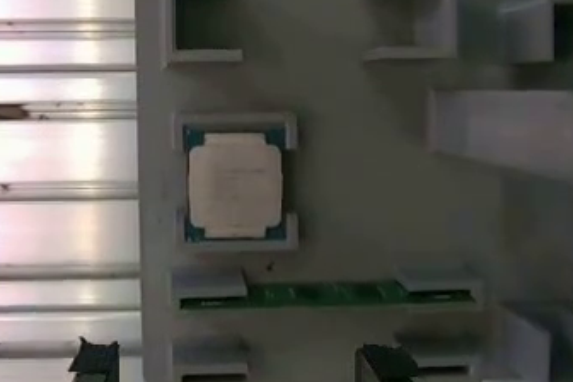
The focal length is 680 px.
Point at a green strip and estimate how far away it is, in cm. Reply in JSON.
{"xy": [379, 294], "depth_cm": 31.9}
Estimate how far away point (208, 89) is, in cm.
32.4
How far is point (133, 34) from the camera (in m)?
0.329
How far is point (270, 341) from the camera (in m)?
0.331
